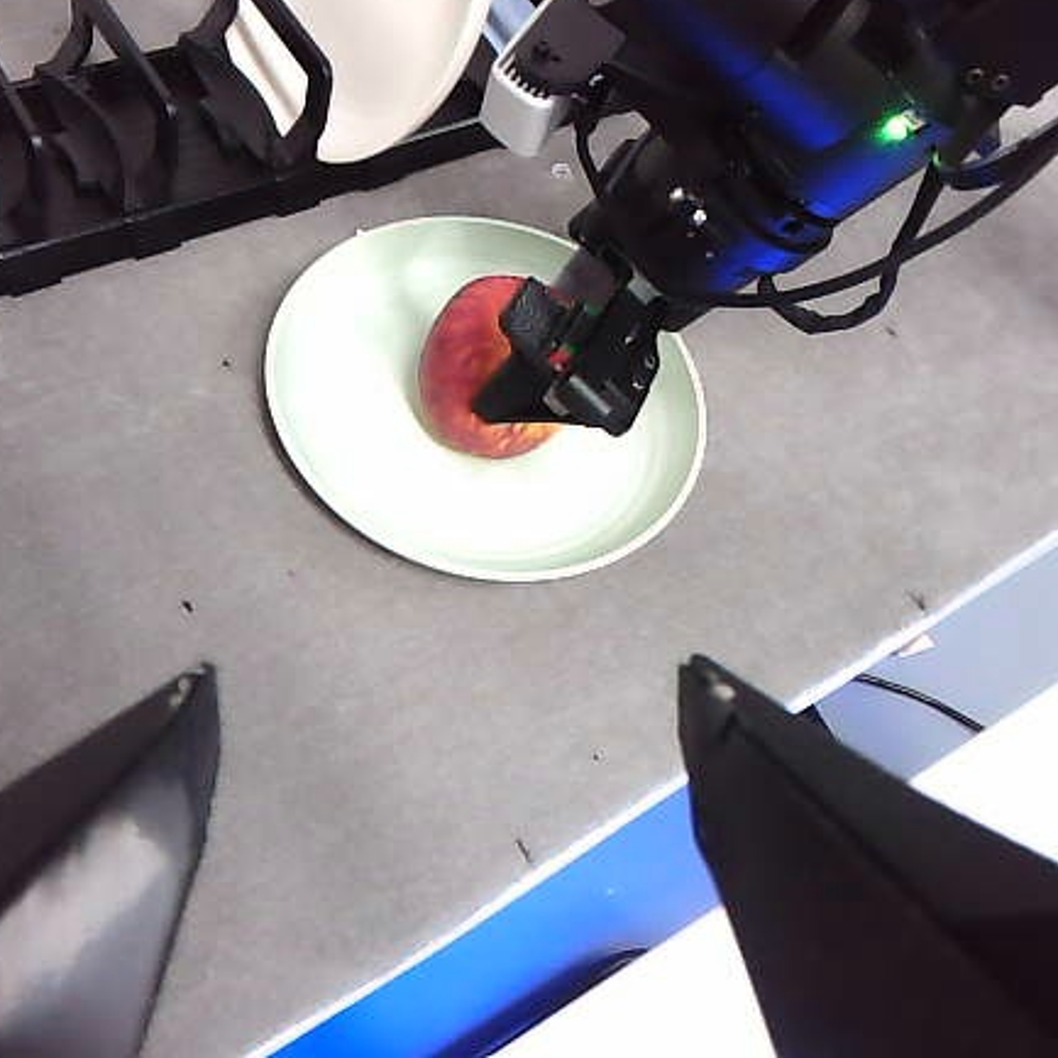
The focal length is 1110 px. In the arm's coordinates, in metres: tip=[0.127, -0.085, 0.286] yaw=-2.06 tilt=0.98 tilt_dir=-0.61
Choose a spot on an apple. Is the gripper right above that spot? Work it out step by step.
Apple: at (463, 355)
Going straight down, the gripper lands at: (305, 1050)
Error right in the picture ≈ 0.043 m
Error up in the picture ≈ 0.251 m
Picture right, in the arm's axes = (cos(yaw), sin(yaw)) = (cos(-2.06), sin(-2.06)) = (-0.470, -0.883)
Picture up, in the arm's axes = (-sin(yaw), cos(yaw)) = (0.883, -0.470)
Move = error right × picture right + error up × picture up = 0.043 × (-0.470, -0.883) + 0.251 × (0.883, -0.470) = (0.201, -0.156) m
Target = tip + move = (0.127, -0.085) + (0.201, -0.156) = (0.328, -0.241) m
Length of the move = √(0.201² + (-0.156)²) = 0.254 m
Lined up (within 0.02 m)? 0.254 ≥ 0.02, so no
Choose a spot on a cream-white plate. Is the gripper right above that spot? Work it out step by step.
Cream-white plate: at (565, 509)
Going straight down, the gripper lands at: (305, 1050)
Error right in the picture ≈ 0.097 m
Error up in the picture ≈ 0.211 m
Picture right, in the arm's axes = (cos(yaw), sin(yaw)) = (cos(-2.06), sin(-2.06)) = (-0.470, -0.883)
Picture up, in the arm's axes = (-sin(yaw), cos(yaw)) = (0.883, -0.470)
Move = error right × picture right + error up × picture up = 0.097 × (-0.470, -0.883) + 0.211 × (0.883, -0.470) = (0.141, -0.185) m
Target = tip + move = (0.127, -0.085) + (0.141, -0.185) = (0.268, -0.270) m
Length of the move = √(0.141² + (-0.185)²) = 0.233 m
Lined up (within 0.02 m)? 0.233 ≥ 0.02, so no
